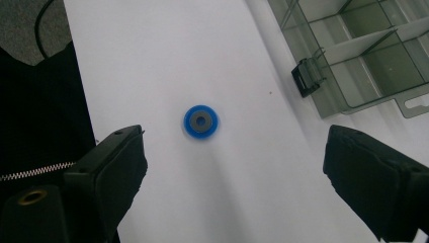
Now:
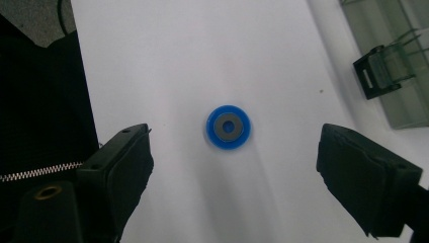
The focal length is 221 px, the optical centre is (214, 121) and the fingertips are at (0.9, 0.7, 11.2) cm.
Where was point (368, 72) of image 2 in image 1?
[301, 77]
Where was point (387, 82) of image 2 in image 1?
[310, 83]
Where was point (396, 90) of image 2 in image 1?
[317, 89]
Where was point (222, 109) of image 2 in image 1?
[195, 108]
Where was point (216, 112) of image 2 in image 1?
[191, 111]
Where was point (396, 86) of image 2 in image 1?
[316, 86]
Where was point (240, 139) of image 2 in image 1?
[210, 130]
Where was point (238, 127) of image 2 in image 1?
[208, 121]
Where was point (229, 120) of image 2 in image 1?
[201, 116]
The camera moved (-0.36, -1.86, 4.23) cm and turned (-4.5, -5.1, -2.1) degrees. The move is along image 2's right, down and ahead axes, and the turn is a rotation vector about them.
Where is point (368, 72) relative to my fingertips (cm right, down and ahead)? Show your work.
In image 1: (301, 77)
Lens distortion: small
With the camera's turn undone = (301, 77) rotated by (4.5, 5.1, 2.1) degrees = (329, 60)
Parallax in x = 329 - 368 = -39 px
Pixels from centre = 329 - 214 = 115 px
Depth = (focal length × move right - pixels from centre × move ahead) / parallax = (221 × (-0.36) - 115 × 4.23) / (-39) = (-79.56 - 486.45) / (-39) = -566.01 / (-39) = 14.5 cm
Right of the camera ≈ 10.3 cm
Down from the camera ≈ -3.3 cm
From the fingertips = (right, down, depth) - fingertips = (10.3, -3.3, 14.5) - (0.9, 0.7, 11.2) = (9.4, -4.0, 3.3) cm
Would closing now pinch that exact spot? no
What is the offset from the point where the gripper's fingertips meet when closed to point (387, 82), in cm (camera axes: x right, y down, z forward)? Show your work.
In image 1: (310, 83)
Lens distortion: small
With the camera's turn undone = (310, 83) rotated by (4.5, 5.1, 2.1) degrees = (338, 67)
Parallax in x = 338 - 387 = -49 px
Pixels from centre = 338 - 214 = 124 px
Depth = (focal length × move right - pixels from centre × move ahead) / parallax = (221 × (-0.36) - 124 × 4.23) / (-49) = (-79.56 - 524.52) / (-49) = -604.08 / (-49) = 12.3 cm
Right of the camera = (x - centre x) × depth / focal length = (387 - 214) × 12.3 / 221 = 9.6 cm
Down from the camera = (y - centre y) × depth / focal length = (82 - 121) × 12.3 / 221 = -2.2 cm
From the fingertips = (right, down, depth) - fingertips = (9.6, -2.2, 12.3) - (0.9, 0.7, 11.2) = (8.7, -2.9, 1.1) cm
Would closing now pinch that exact spot? no
